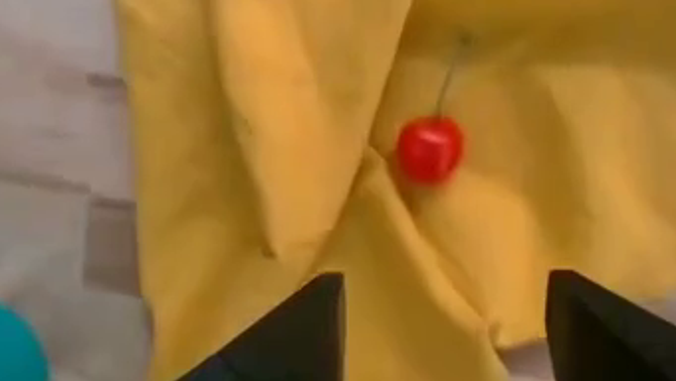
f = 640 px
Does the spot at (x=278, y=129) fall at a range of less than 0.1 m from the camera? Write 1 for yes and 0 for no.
0
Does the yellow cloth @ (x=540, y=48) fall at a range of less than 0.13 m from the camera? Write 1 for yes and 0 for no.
0
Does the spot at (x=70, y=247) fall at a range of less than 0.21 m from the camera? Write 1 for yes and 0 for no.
0
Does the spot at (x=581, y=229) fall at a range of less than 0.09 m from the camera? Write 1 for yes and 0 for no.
0
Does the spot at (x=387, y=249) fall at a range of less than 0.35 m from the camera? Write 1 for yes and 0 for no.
1
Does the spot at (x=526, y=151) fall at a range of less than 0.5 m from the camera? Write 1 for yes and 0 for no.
1
